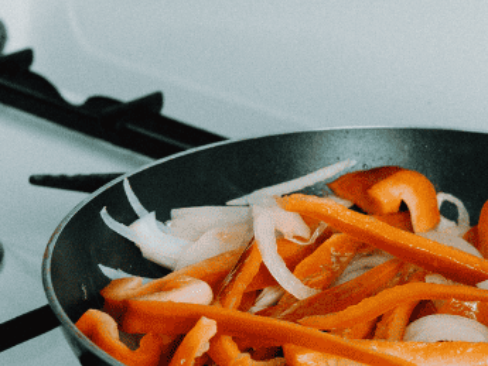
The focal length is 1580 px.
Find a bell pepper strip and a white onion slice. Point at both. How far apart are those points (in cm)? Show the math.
Bell pepper strip: pixel (285, 337), depth ≈ 52.7 cm
White onion slice: pixel (294, 184), depth ≈ 64.6 cm
Difference in the image plane ≈ 6.0 cm
Depth difference = 64.6 − 52.7 = 11.9 cm
Total distance = √(difference in the image plane² + depth difference²) = √(6.0² + 11.9²) = 13.3 cm
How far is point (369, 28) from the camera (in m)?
0.747
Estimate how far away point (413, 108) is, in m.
0.746
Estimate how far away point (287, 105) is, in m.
0.785
